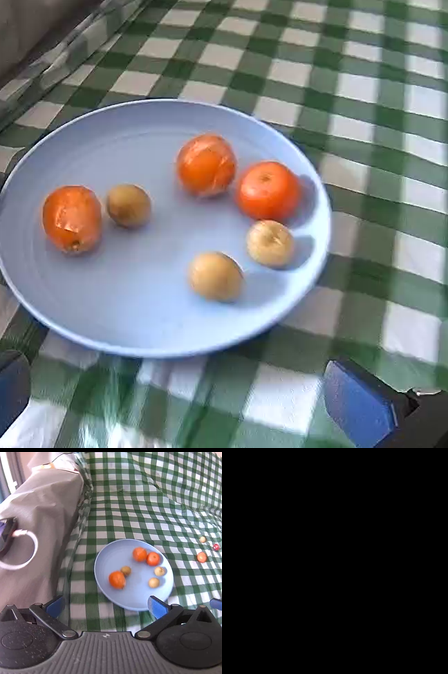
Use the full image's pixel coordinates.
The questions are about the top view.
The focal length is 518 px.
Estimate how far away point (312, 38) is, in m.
0.446
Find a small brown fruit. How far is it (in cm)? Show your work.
Position in the image: (128, 205)
Opposite edges: (106, 206), (150, 206)
Size in the image = 150 − 106 = 44 px
Real size ≈ 2.6 cm
Depth = focal length × real size / size in the image = 518 × 2.6 / 44 = 30.6 cm
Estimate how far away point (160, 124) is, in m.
0.352
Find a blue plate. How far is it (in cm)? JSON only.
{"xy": [73, 307], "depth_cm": 27.3}
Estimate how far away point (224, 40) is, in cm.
44.6
